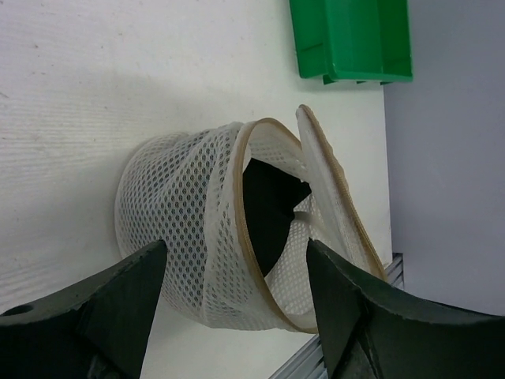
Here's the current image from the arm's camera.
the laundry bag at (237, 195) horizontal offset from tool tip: 0.2 centimetres to the left
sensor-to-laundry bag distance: 16.2 centimetres
